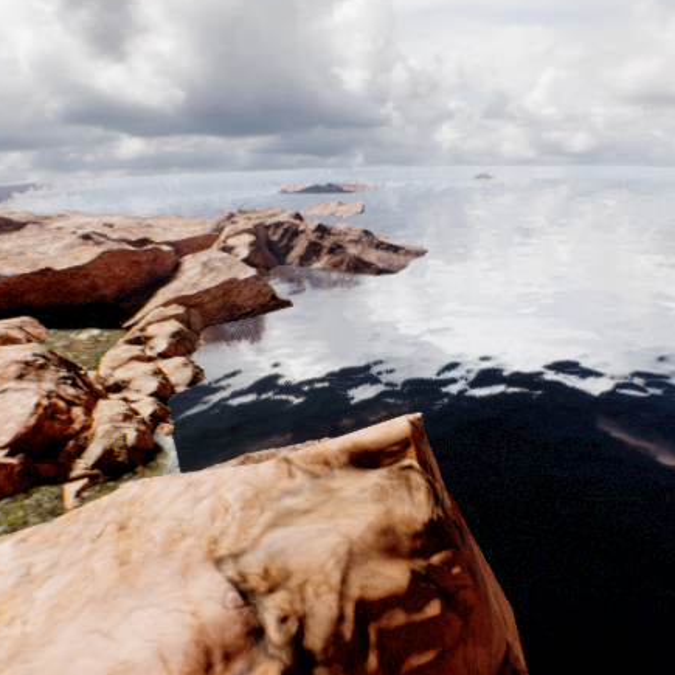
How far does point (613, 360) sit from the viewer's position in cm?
6378

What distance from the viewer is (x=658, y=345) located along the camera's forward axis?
67.5 meters

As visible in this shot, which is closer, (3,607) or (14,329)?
(3,607)

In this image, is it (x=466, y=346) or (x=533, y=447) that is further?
(x=466, y=346)

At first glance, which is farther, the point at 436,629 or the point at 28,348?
the point at 28,348

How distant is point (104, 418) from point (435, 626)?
45.2m

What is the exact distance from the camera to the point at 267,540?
1217cm

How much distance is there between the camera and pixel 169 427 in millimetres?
54469

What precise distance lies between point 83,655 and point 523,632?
2863 centimetres

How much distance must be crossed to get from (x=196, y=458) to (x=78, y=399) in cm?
1241

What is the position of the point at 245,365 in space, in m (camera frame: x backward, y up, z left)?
(-68.96, -4.05, 12.18)

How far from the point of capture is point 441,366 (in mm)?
65030

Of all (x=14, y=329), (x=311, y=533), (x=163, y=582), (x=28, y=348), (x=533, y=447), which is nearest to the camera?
(x=163, y=582)

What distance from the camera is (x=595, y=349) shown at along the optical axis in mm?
67344

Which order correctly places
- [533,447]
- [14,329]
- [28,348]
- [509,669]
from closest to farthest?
[509,669] → [533,447] → [28,348] → [14,329]

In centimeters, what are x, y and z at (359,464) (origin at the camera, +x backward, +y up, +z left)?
(-1473, -385, -70)

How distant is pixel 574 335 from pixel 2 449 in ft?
231

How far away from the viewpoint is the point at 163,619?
10096 millimetres

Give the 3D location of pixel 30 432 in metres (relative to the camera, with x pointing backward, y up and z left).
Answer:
(-43.41, -8.03, 25.26)

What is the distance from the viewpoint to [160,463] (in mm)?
48138

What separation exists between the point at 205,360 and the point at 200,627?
63457 millimetres

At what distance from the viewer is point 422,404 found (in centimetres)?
5620

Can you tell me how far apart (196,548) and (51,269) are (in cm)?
7939
